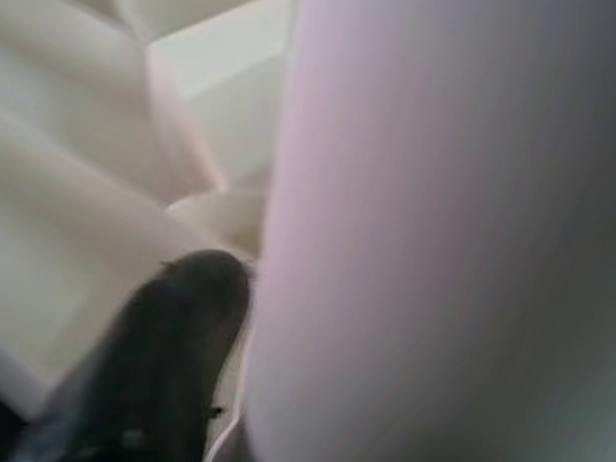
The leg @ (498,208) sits 0.048 m from the camera.
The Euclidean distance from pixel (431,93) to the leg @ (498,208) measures 0.011 m.
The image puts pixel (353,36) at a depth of 0.047 m.
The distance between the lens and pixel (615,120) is 0.043 m.
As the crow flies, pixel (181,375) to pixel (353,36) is 0.042 m.
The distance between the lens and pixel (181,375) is 0.066 m.
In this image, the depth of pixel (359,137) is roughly 0.050 m.
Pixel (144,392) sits 0.062 m from the camera.
